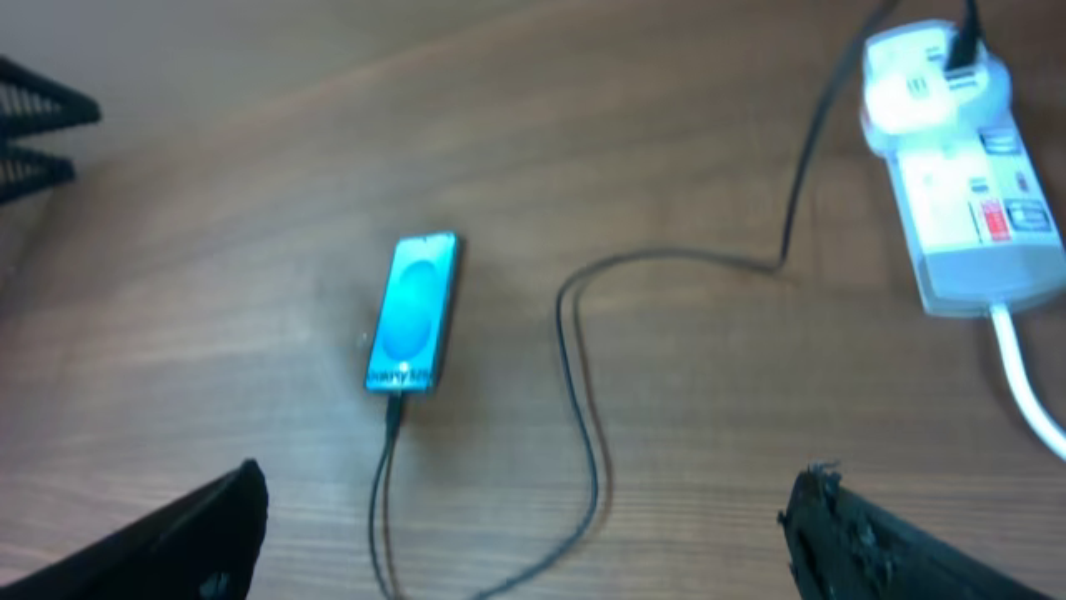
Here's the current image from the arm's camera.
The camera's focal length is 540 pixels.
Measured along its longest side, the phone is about 15 cm.
